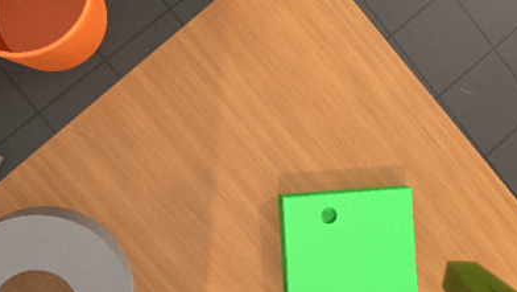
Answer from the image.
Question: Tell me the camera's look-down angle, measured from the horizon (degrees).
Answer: 77

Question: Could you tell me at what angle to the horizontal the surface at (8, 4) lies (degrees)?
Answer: 0

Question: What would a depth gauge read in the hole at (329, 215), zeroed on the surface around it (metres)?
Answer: 0.004

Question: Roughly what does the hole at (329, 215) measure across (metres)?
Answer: 0.007

